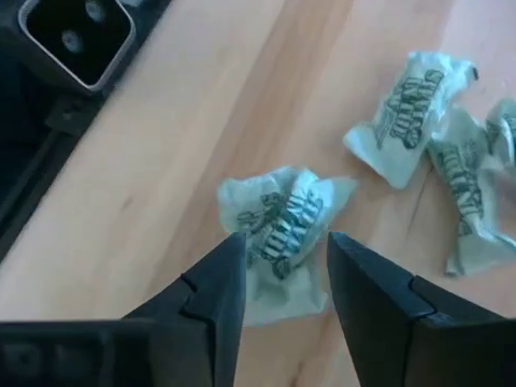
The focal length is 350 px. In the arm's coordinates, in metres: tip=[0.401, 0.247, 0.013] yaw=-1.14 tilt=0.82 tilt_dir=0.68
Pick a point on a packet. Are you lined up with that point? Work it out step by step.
Packet: at (284, 219)
Where the gripper would land if lowered vertically: (297, 253)
Offset right in the image ≈ -0.003 m
Offset up in the image ≈ 0.010 m
Image right, in the arm's axes = (cos(yaw), sin(yaw)) = (cos(-1.14), sin(-1.14)) = (0.418, -0.909)
Image up, in the arm's axes = (-sin(yaw), cos(yaw)) = (0.909, 0.418)
Move = offset right × image right + offset up × image up = -0.003 × (0.418, -0.909) + 0.010 × (0.909, 0.418) = (0.008, 0.007) m
Goal = tip + move = (0.401, 0.247) + (0.008, 0.007) = (0.409, 0.254) m
Distance to move = √(0.008² + 0.007²) = 0.011 m
Lined up (within 0.02 m)? 0.011 < 0.02, so yes
